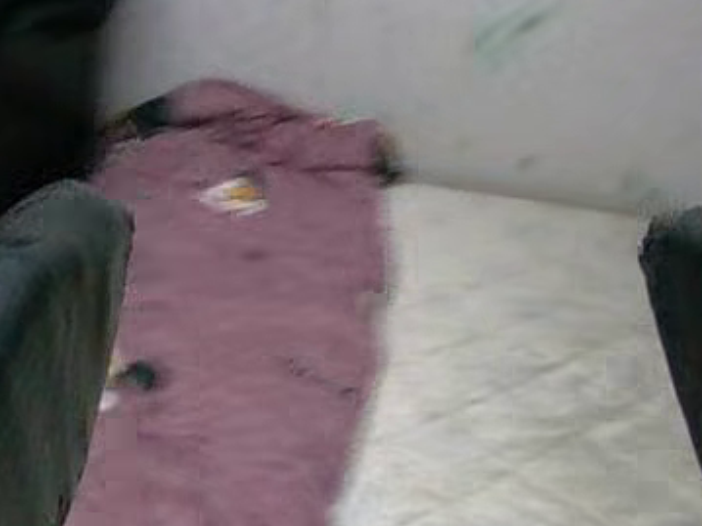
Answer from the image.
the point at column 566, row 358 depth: 0.94 meters.
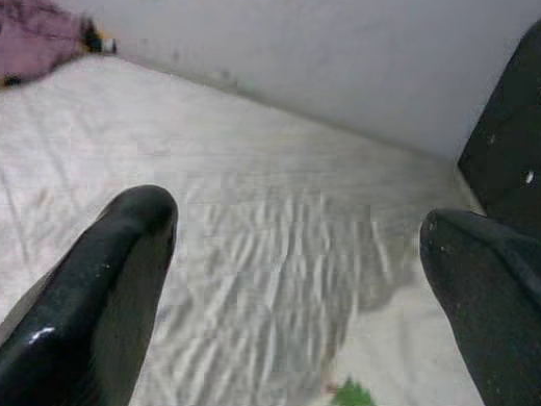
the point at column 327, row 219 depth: 0.90 meters.
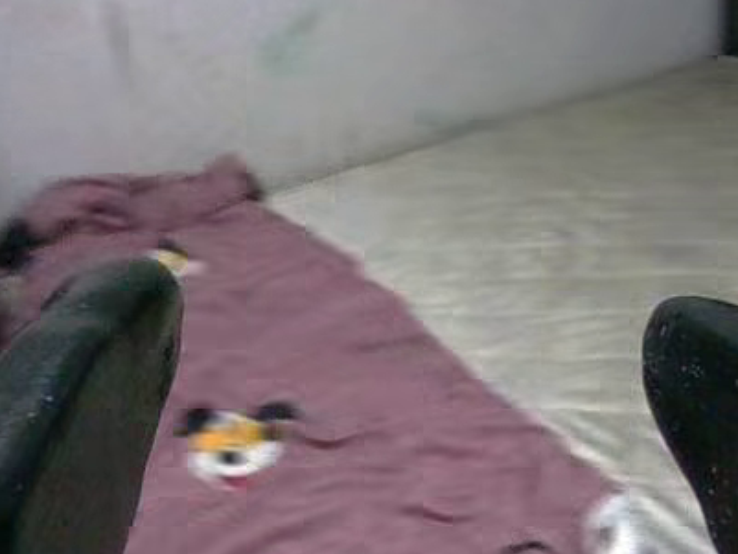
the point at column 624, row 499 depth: 0.54 meters.
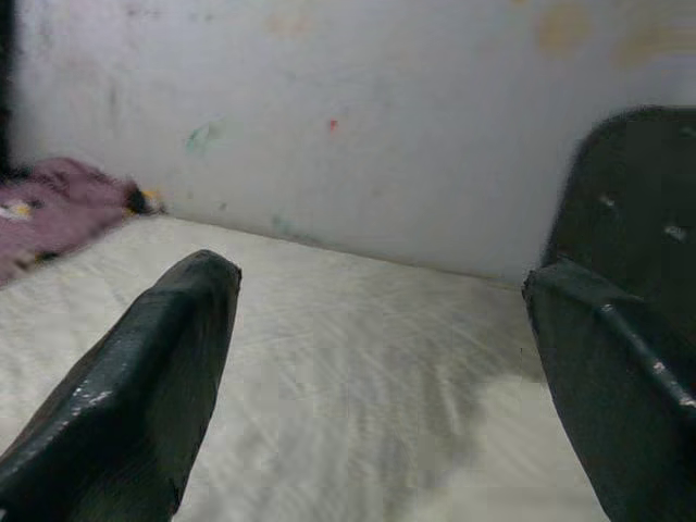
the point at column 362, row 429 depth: 0.70 meters.
